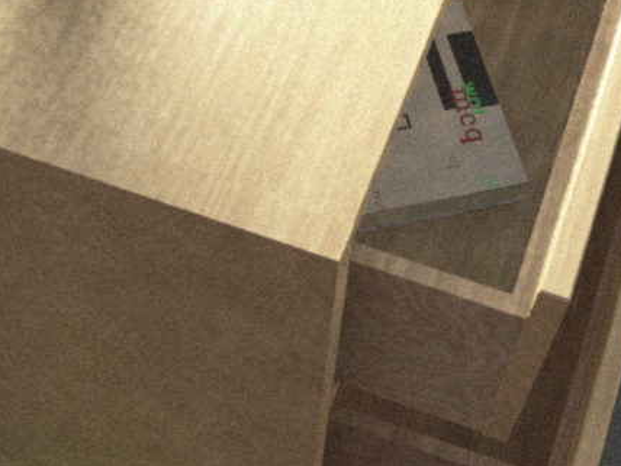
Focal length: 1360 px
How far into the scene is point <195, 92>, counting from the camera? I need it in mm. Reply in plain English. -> Measured from the camera, point <195, 92> is 501 mm away.
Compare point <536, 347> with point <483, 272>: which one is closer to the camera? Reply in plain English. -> From the camera's viewpoint, the closer of point <536, 347> and point <483, 272> is point <536, 347>.
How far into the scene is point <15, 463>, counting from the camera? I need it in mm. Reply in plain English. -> In camera coordinates, point <15, 463> has a depth of 813 mm.
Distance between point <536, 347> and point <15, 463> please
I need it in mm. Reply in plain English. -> Going straight from point <536, 347> to point <15, 463> covers 399 mm.
